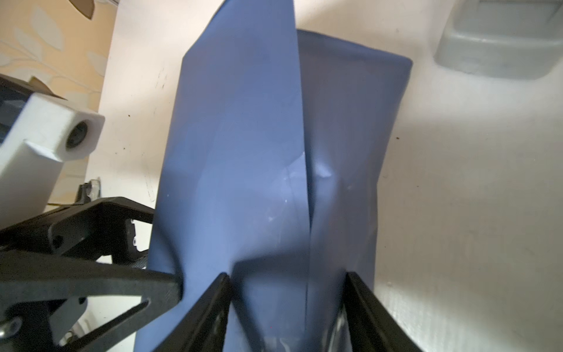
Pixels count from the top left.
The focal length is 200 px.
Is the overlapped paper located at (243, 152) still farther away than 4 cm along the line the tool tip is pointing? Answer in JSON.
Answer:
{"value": false}
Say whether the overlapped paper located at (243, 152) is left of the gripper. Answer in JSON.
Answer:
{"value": true}
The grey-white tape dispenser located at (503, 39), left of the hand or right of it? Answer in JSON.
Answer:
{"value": "right"}
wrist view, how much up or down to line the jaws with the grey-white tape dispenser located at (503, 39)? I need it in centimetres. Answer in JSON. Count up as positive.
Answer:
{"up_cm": 9.8}
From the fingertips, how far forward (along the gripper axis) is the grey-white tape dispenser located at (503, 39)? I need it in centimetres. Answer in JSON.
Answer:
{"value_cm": 4.4}
